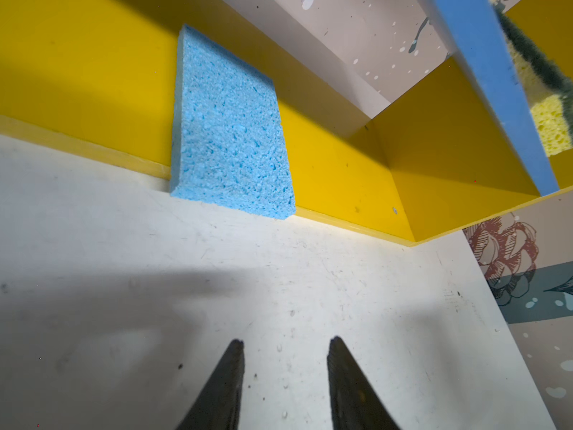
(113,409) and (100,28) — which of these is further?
(100,28)

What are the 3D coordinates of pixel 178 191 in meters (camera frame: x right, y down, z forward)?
(-0.054, -0.011, 0.120)

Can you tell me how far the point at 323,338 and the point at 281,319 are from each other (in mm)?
37

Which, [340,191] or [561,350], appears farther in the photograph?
[561,350]

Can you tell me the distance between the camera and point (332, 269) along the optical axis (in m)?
0.200

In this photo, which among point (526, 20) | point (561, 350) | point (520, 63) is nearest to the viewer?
point (520, 63)

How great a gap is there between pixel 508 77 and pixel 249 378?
0.582ft

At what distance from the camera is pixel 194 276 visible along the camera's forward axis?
0.416 feet

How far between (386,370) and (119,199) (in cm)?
21.7

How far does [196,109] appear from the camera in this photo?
13.7 centimetres

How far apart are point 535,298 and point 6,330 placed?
2.379 ft

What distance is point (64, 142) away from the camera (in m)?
0.106

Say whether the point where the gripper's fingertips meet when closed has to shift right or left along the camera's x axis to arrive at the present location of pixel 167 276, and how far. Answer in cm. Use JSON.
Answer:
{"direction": "left", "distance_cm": 5.8}

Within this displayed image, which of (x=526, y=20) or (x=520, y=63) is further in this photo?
(x=526, y=20)

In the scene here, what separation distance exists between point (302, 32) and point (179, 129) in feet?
1.162

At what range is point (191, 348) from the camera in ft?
0.371

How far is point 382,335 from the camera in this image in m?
0.209

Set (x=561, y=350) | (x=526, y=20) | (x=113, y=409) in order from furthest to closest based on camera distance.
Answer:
(x=561, y=350) → (x=526, y=20) → (x=113, y=409)

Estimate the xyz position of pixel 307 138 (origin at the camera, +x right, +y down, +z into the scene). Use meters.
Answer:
(0.020, -0.070, 0.233)

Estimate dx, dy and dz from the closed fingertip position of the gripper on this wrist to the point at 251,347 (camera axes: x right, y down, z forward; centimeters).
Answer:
(-1.8, 1.8, 3.6)

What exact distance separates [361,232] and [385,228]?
0.036 metres

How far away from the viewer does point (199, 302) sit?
0.404 ft

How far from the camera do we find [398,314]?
0.239 m

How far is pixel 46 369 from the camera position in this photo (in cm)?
8.3

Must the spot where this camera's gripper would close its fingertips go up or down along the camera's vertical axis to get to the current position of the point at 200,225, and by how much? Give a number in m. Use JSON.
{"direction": "up", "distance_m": 0.043}

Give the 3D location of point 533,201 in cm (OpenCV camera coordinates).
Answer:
(24.0, -1.2, 23.4)

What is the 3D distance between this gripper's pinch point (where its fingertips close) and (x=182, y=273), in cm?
6.2
